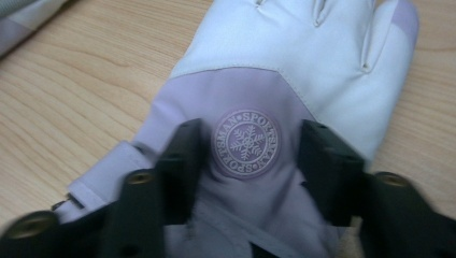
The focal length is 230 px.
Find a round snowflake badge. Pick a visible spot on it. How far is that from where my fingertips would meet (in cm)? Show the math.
Where the fingertips would meet: at (246, 142), depth ≈ 11.2 cm
Round snowflake badge: at (246, 143), depth ≈ 9.3 cm
Ahead = object depth - fingertip depth = 9.3 - 11.2 = -1.9 cm
Right of the fingertips ≈ -0.1 cm
Down from the fingertips ≈ -0.1 cm
Distance = √(ahead² + right² + down²) = √((-1.9)² + (-0.1)² + (-0.1)²) = 1.9 cm
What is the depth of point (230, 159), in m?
0.09
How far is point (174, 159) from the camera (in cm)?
6.7
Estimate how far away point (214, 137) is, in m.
0.09
